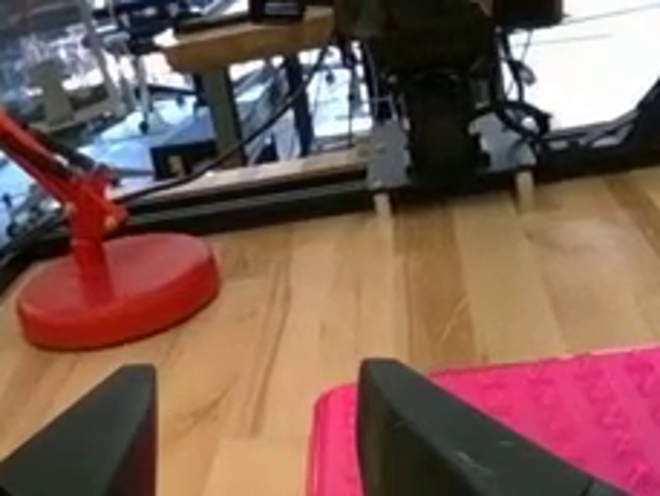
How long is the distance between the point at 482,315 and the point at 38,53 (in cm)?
347.2

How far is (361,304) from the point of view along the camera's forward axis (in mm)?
603

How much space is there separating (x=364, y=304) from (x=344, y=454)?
0.269 m

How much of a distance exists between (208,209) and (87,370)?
0.246 metres

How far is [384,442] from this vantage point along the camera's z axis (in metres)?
0.095

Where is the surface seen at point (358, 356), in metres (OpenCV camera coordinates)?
(0.014, 0.061, 0.536)

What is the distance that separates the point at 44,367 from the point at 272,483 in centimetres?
22.7

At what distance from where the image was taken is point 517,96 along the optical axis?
86.0 cm

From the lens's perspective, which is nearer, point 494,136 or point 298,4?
point 298,4

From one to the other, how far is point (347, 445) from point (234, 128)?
1.909 m

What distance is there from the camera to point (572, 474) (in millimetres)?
80

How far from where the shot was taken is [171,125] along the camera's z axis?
3.433 metres

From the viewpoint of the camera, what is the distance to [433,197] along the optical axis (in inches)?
30.17

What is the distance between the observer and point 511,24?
576mm

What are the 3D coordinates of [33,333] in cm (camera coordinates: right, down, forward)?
(-20.4, 5.8, 61.9)

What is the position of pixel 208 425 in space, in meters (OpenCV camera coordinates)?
(-0.065, 0.093, 0.489)

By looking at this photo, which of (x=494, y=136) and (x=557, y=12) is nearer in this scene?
(x=557, y=12)

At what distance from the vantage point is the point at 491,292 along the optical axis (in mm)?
587

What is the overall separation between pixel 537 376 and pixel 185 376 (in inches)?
9.69

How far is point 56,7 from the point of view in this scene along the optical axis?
368.9 cm
